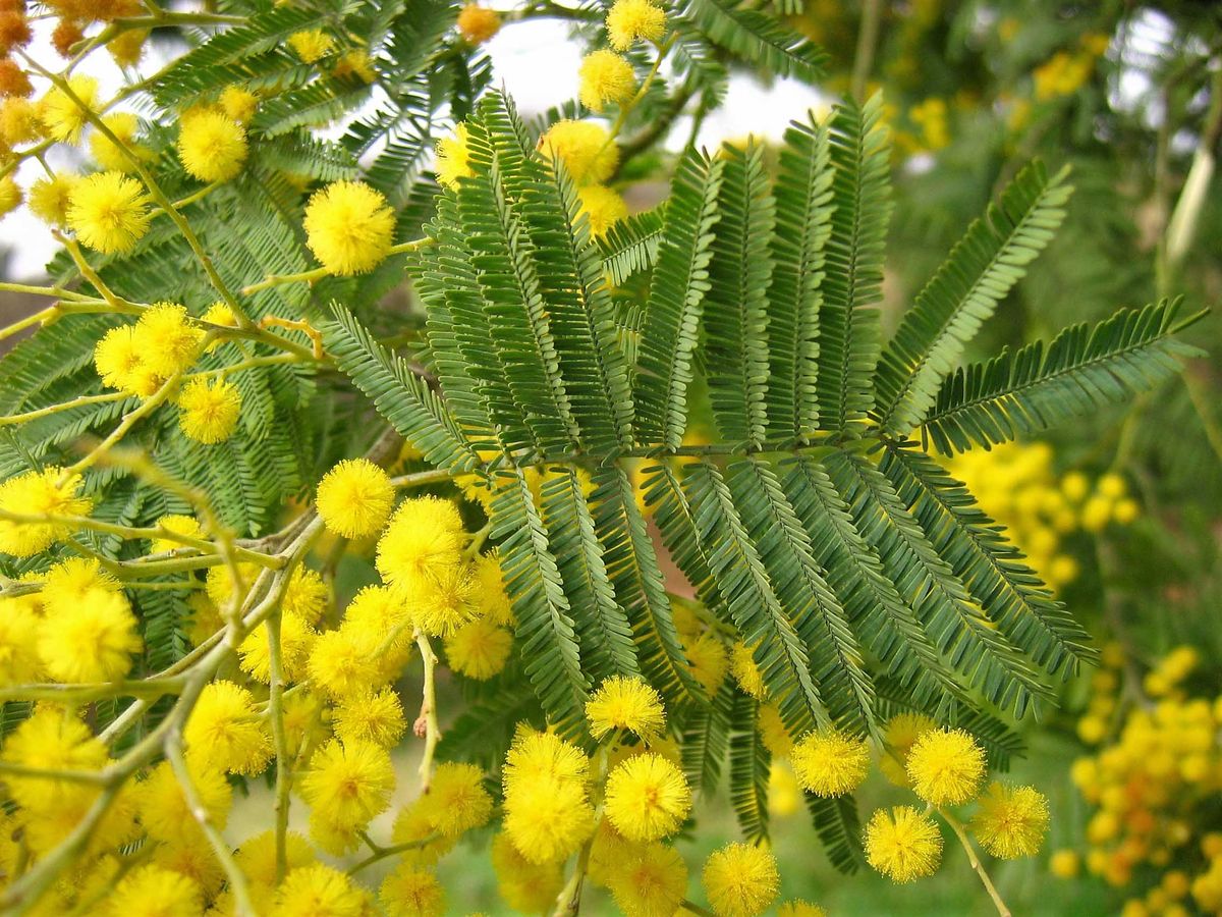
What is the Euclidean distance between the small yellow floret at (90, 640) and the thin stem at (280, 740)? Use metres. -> Around 0.026 m
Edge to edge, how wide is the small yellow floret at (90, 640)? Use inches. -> Around 0.4 in
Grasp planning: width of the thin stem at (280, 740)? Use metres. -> Around 0.002 m
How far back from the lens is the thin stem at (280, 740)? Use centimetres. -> Around 15.2 cm
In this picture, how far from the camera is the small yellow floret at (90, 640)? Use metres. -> Around 0.140 m
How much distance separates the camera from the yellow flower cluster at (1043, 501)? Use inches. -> Around 12.5 in
